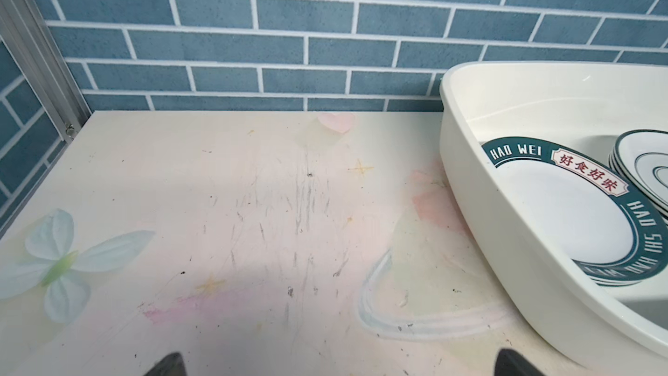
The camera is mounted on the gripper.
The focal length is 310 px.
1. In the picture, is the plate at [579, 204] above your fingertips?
Yes.
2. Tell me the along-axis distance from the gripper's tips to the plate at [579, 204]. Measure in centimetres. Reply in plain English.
21.3 cm more.
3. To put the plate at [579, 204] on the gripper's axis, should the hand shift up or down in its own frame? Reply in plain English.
The gripper should go down.
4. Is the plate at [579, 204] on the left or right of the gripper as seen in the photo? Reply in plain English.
Confirmed: right.
